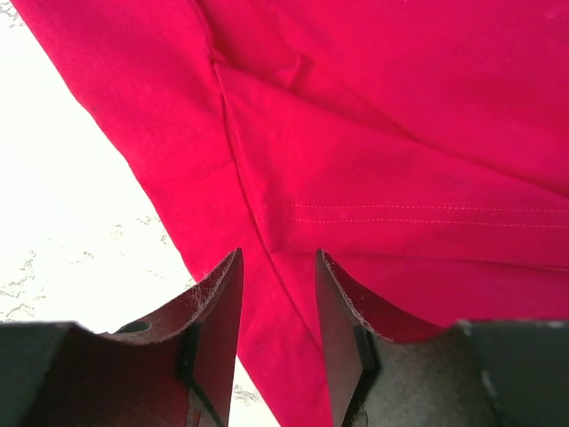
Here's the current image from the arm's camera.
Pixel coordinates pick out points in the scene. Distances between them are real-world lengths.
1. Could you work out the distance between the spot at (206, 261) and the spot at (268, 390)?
~8.3 cm.
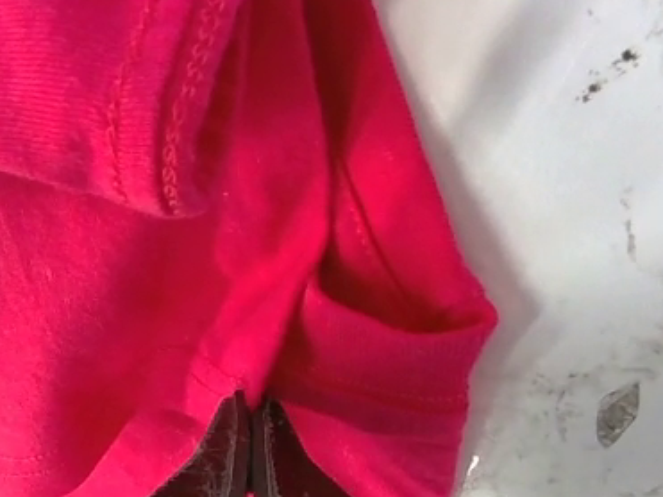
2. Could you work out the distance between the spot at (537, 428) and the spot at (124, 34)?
~9.7 cm.
